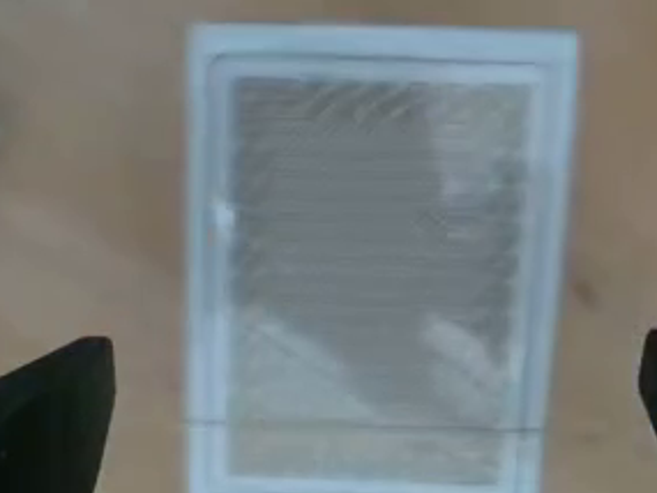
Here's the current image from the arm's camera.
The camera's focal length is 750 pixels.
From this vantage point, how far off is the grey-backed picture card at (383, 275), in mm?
152 mm
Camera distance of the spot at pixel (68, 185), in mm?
146 mm
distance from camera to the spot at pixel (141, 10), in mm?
139 mm
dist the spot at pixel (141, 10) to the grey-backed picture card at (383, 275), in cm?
7.0 cm
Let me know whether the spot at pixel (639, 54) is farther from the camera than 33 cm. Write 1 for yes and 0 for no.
0
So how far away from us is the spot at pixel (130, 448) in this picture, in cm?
15.8 cm
